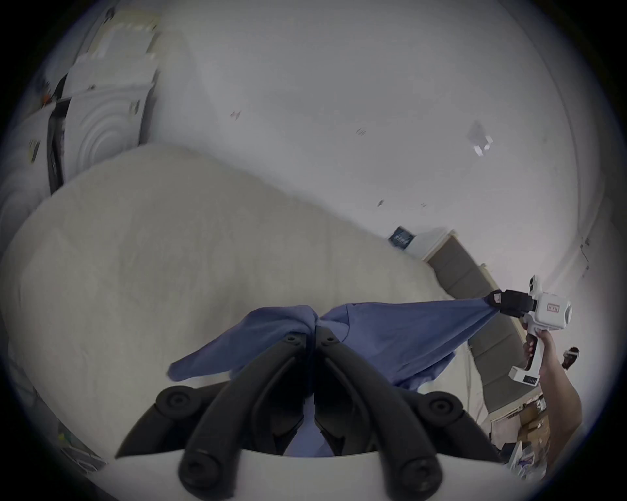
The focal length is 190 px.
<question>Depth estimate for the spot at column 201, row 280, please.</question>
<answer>Approximately 370 mm.</answer>
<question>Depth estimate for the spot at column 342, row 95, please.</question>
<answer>Approximately 695 mm.</answer>
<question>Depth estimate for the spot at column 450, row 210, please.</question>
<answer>Approximately 1064 mm.</answer>
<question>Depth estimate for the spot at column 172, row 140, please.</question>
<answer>Approximately 771 mm.</answer>
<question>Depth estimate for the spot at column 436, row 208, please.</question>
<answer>Approximately 1058 mm.</answer>
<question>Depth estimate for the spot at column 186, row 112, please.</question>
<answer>Approximately 687 mm.</answer>
